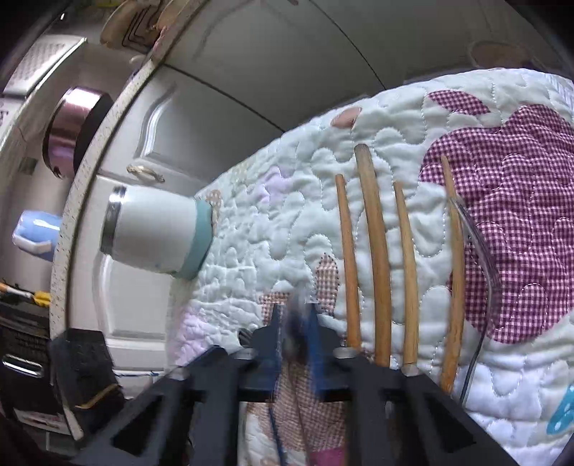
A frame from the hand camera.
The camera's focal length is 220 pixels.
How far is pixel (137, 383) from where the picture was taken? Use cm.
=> 37.1 cm
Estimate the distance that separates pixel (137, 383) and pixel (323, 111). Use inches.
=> 41.1 in
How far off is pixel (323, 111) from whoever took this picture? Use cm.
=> 71.0 cm
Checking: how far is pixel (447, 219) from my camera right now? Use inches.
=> 3.3 in
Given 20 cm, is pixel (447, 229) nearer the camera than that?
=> yes
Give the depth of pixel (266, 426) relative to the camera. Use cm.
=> 13.2 cm
